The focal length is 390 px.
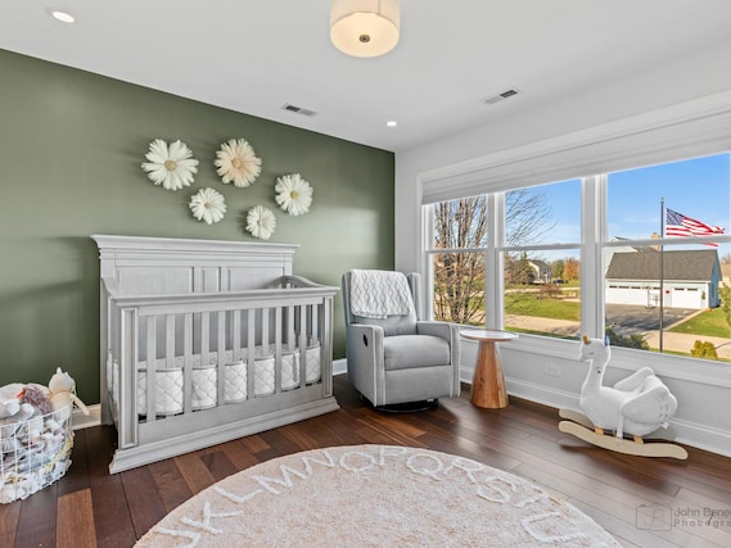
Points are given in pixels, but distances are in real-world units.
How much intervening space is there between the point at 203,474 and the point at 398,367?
1.39 meters

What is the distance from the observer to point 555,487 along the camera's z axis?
1.86 metres

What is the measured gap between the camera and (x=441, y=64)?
2.48 meters

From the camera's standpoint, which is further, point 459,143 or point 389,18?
point 459,143

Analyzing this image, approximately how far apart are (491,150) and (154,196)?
2.77m

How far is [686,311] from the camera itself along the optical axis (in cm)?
248

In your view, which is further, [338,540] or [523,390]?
[523,390]

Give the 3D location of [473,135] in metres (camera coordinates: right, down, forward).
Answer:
(0.99, -1.27, 3.53)

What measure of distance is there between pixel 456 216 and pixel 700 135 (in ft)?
6.42

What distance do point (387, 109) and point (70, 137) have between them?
2.28 m

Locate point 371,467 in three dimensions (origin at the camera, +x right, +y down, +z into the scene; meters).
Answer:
(0.03, 1.01, 2.02)

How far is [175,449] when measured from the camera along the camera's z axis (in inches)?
85.7

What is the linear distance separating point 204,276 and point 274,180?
1064 mm

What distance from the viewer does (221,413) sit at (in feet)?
7.81

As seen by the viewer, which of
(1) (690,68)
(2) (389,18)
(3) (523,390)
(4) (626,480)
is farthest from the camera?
(3) (523,390)

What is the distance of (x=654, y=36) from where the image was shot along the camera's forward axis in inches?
84.6

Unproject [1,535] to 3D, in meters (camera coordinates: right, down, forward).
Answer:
(-1.44, 1.04, 1.54)

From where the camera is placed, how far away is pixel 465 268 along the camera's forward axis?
3.80 meters

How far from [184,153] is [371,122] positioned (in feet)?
5.22

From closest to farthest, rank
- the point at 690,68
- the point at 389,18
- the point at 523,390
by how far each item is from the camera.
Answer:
the point at 389,18
the point at 690,68
the point at 523,390

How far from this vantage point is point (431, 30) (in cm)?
213

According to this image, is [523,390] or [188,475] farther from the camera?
[523,390]

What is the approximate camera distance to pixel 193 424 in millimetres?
2277
